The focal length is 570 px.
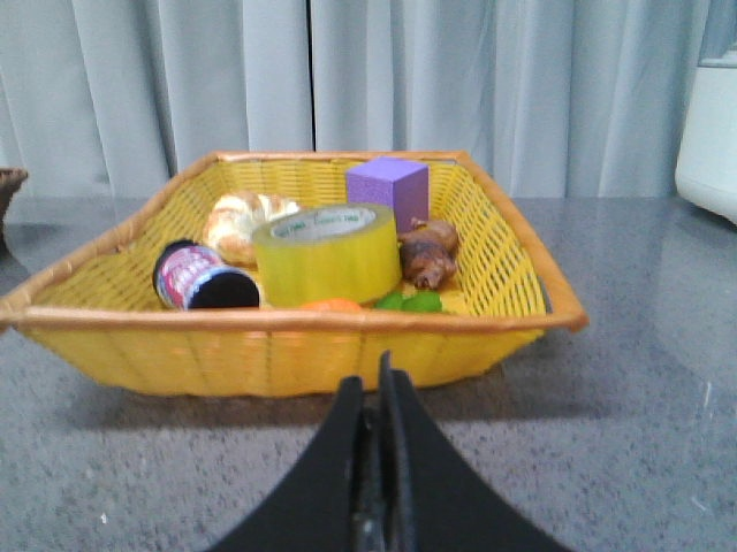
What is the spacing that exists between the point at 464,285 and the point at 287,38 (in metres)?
0.429

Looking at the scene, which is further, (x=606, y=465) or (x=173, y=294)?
(x=173, y=294)

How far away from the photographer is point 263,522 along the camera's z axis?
0.067 meters

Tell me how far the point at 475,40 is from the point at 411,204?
0.939 ft

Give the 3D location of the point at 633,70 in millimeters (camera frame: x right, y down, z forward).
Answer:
(323, -231, 688)

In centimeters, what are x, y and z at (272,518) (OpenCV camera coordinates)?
(-1.1, 3.0, 6.7)

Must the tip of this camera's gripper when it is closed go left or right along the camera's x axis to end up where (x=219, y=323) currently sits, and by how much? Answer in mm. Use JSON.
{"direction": "left", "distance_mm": 70}

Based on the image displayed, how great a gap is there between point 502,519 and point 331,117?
70.9cm

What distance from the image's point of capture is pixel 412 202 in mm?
546

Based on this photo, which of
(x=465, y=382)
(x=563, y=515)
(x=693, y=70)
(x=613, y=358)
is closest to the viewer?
(x=563, y=515)

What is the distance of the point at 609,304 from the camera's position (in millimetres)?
430

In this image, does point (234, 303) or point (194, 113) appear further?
point (194, 113)

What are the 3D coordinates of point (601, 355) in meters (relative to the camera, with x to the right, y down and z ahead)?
(0.148, 0.058, 0.357)

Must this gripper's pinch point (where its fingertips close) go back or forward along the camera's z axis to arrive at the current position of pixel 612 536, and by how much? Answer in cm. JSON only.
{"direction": "forward", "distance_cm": 10.9}

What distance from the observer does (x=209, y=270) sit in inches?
13.95

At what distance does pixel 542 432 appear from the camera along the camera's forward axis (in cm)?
28.6

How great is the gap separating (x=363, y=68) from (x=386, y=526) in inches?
27.11

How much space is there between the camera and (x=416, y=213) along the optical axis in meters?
0.555

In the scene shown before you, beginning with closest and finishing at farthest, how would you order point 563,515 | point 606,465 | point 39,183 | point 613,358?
point 563,515 → point 606,465 → point 613,358 → point 39,183

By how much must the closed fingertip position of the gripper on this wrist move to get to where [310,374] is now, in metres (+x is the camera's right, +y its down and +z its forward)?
(-0.031, 0.026, 0.177)

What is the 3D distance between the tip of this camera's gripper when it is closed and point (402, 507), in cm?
4.7

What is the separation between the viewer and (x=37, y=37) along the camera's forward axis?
716 mm

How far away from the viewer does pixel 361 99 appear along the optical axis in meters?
0.739

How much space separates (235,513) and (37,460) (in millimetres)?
108

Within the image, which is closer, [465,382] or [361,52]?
[465,382]

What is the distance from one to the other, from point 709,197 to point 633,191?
145 mm

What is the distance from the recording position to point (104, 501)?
0.812ft
